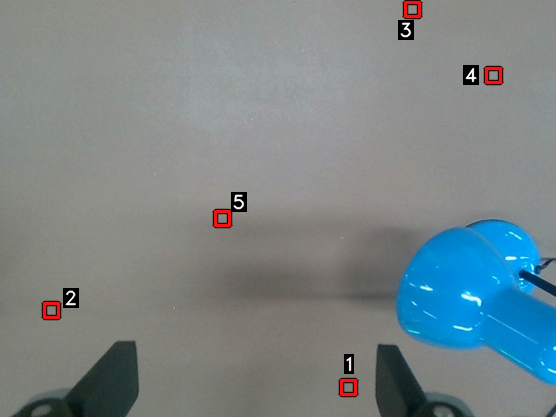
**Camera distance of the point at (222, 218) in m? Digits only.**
0.56

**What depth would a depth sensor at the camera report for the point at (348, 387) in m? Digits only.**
0.60

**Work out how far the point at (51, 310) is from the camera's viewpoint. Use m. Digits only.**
0.58

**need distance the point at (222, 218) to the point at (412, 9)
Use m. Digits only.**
0.37

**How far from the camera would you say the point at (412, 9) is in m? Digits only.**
0.52

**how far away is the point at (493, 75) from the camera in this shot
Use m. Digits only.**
0.53

